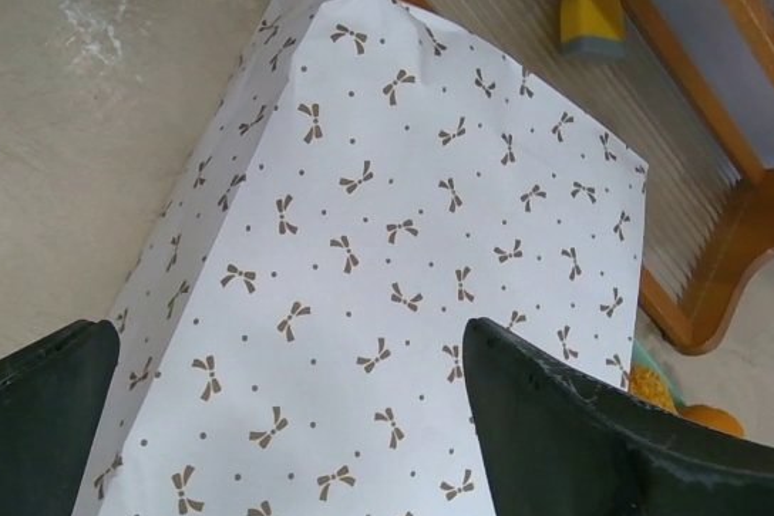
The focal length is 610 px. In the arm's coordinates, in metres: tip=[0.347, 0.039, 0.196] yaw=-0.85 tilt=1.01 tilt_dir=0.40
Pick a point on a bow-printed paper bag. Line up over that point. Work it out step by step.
Bow-printed paper bag: at (406, 199)
Where the gripper would land: (172, 313)
Offset right in the image ≈ 0.113 m
Offset up in the image ≈ 0.053 m
Image right, in the arm's axes = (cos(yaw), sin(yaw)) = (cos(-0.85), sin(-0.85)) = (0.660, -0.751)
Image up, in the arm's axes = (-sin(yaw), cos(yaw)) = (0.751, 0.660)
Move = offset right × image right + offset up × image up = 0.113 × (0.660, -0.751) + 0.053 × (0.751, 0.660) = (0.114, -0.050) m
New position = tip + move = (0.347, 0.039) + (0.114, -0.050) = (0.461, -0.011) m
Length of the move = √(0.114² + (-0.050)²) = 0.124 m
Lined up to begin with (within 0.02 m)? 0.124 ≥ 0.02, so no
